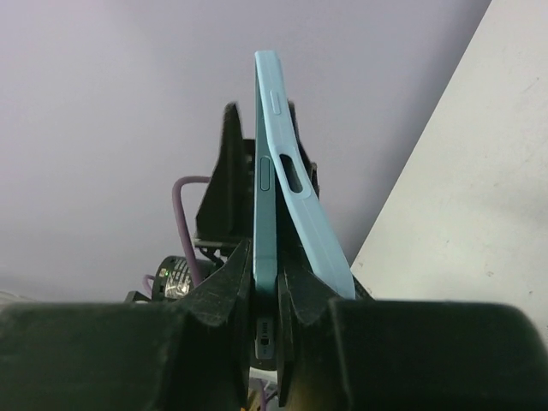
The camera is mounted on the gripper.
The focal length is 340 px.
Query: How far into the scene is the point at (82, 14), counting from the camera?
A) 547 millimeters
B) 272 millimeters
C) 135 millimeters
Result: A)
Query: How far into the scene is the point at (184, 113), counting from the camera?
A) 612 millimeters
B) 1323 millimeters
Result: A)
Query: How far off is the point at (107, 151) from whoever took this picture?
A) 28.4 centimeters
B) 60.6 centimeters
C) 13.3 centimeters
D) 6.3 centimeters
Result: B)
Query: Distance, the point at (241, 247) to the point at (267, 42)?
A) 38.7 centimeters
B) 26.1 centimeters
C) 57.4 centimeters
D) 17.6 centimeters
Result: C)
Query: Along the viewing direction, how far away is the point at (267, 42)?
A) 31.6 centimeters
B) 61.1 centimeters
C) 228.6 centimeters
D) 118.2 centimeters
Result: B)
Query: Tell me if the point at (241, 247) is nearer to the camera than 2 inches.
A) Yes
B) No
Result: B)
